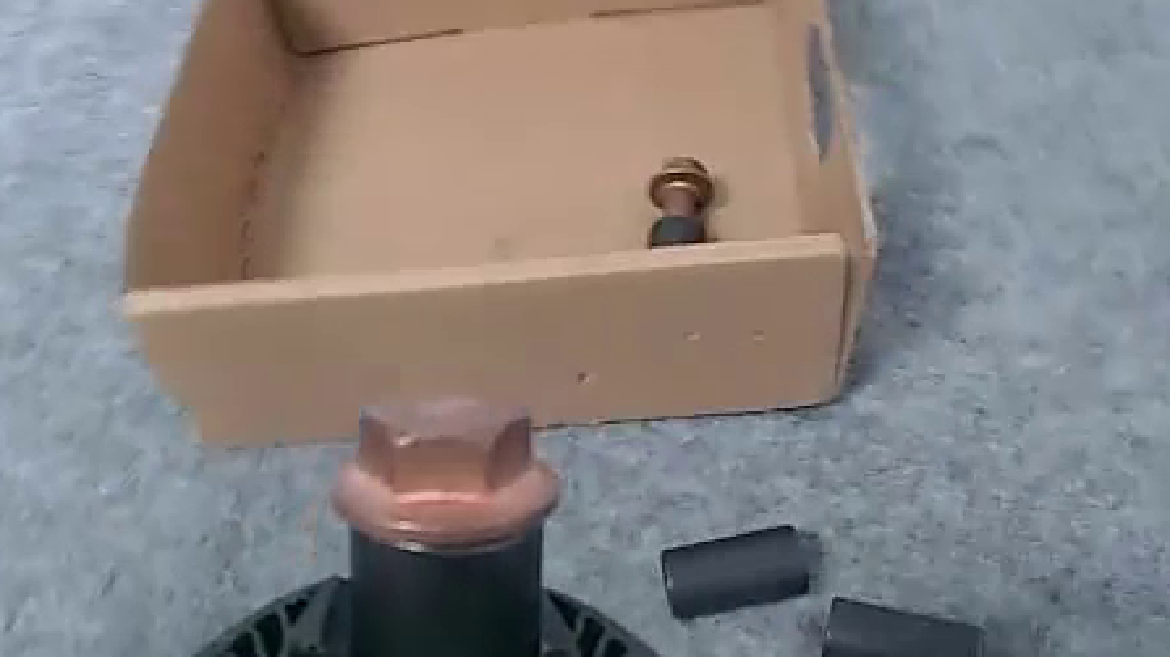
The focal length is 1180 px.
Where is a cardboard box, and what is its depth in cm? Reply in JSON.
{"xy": [446, 66], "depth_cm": 44.0}
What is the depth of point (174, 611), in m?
0.33
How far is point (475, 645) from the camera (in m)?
0.11
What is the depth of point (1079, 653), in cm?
28.4
